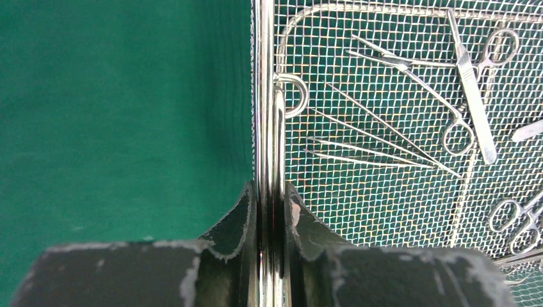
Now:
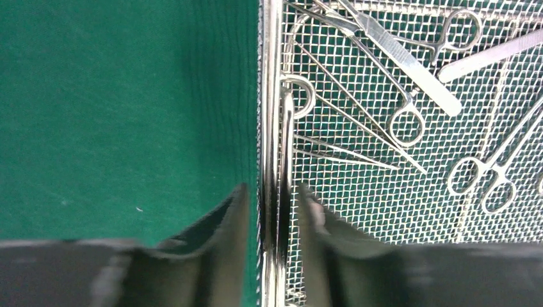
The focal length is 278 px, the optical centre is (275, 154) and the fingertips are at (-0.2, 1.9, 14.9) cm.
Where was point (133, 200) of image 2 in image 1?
[144, 229]
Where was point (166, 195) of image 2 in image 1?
[175, 225]
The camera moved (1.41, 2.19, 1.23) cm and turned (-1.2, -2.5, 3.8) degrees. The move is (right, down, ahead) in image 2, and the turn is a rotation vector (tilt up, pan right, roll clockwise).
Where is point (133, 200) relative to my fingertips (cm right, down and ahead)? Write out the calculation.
Match in image 1: (144, 229)
Lens distortion: small
With the camera's turn undone = (144, 229) rotated by (1.2, 2.5, -3.8) degrees = (164, 229)
Shift in x = 164 - 133 = 31 px
Pixels from centre = 164 - 275 = -111 px
Depth = (focal length * move right - pixels from centre * move ahead) / shift = (278 * 1.41 - (-111) * 1.23) / 31 = (391.98 - (-136.53)) / 31 = 528.51 / 31 = 17.0 cm
Right of the camera = (x - centre x) * depth / focal length = (133 - 275) * 17.0 / 278 = -8.7 cm
Down from the camera = (y - centre y) * depth / focal length = (200 - 154) * 17.0 / 278 = 2.8 cm
Offset = (right, down, depth) - fingertips = (-8.7, 2.8, 17.0) - (-0.2, 1.9, 14.9) = (-8.5, 0.9, 2.1) cm
Between the fingers? no
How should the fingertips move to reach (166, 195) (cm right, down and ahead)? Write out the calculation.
Match in image 1: (175, 225)
Lens distortion: small
With the camera's turn undone = (175, 225) rotated by (1.2, 2.5, -3.8) degrees = (194, 224)
Shift in y = 224 - 195 = 29 px
Pixels from centre = 224 - 154 = 70 px
Depth = (focal length * move down - pixels from centre * move ahead) / shift = (278 * 2.19 - 70 * 1.23) / 29 = (608.82 - 86.1) / 29 = 522.72 / 29 = 18.0 cm
Right of the camera = (x - centre x) * depth / focal length = (166 - 275) * 18.0 / 278 = -7.1 cm
Down from the camera = (y - centre y) * depth / focal length = (195 - 154) * 18.0 / 278 = 2.7 cm
Offset = (right, down, depth) - fingertips = (-7.1, 2.7, 18.0) - (-0.2, 1.9, 14.9) = (-6.9, 0.8, 3.1) cm
Between the fingers? no
